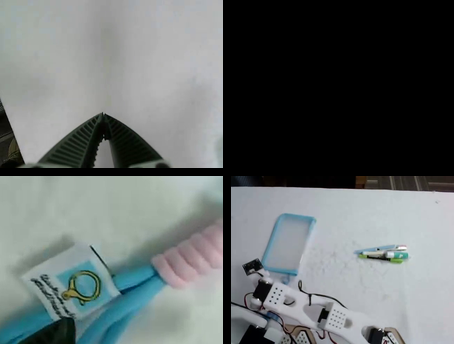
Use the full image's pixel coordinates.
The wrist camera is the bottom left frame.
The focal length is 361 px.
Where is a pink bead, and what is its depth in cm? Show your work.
Position in the image: (200, 252)
Edges: (191, 236), (211, 271)
Span in pixels = sqrt((211 - 191)^2 + (271 - 236)^2) = 40 px
True span ≈ 1.6 cm
Depth = focal length * true span / span in pixels = 361 * 1.6 / 40 = 14.4 cm
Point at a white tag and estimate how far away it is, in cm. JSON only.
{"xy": [71, 283], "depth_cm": 15.4}
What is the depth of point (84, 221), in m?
0.145
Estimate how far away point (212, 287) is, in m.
0.147
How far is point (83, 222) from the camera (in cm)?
14.5
